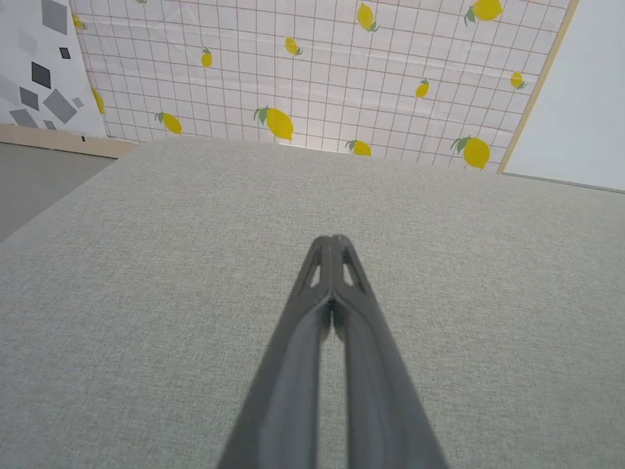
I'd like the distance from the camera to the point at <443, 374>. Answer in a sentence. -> By my estimate, the point at <443, 374> is 20 cm from the camera.
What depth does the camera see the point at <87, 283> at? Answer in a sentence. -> The z-distance from the camera to the point at <87, 283> is 24 cm.
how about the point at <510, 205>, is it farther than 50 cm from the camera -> No.
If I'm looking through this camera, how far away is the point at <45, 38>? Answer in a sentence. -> From the viewpoint of this photo, the point at <45, 38> is 89 cm away.
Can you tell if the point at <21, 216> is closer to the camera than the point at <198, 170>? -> No.
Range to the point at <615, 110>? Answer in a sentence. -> The point at <615, 110> is at a depth of 96 cm.
